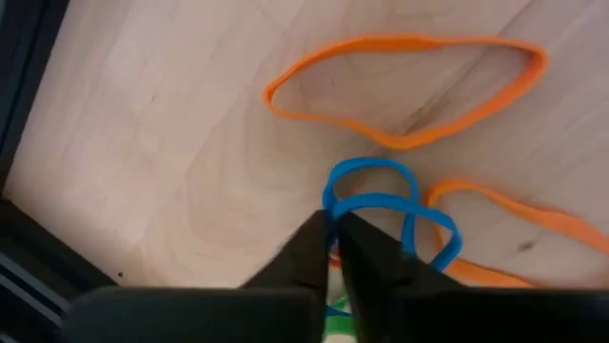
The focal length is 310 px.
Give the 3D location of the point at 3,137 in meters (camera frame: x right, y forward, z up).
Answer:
(-0.127, 0.128, 0.015)

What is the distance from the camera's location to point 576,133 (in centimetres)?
8.9

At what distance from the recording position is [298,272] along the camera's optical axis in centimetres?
6.3

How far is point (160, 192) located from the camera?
131mm

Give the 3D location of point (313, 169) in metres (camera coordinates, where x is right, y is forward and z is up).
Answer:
(0.002, 0.112, 0.002)

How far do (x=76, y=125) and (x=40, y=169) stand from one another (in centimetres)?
3.5

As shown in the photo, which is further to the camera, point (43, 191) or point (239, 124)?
point (43, 191)

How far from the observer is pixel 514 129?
0.092 metres

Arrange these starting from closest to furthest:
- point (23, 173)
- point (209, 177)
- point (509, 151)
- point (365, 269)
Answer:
point (365, 269) < point (509, 151) < point (209, 177) < point (23, 173)

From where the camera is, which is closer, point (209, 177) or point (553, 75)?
point (553, 75)

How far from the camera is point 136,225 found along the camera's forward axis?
14.1 centimetres

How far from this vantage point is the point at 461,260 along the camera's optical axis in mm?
111

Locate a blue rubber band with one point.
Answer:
(373,204)

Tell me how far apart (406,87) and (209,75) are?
0.217ft

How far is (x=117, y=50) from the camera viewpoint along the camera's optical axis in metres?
0.111

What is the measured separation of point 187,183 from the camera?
126 millimetres

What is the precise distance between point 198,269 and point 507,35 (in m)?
0.146
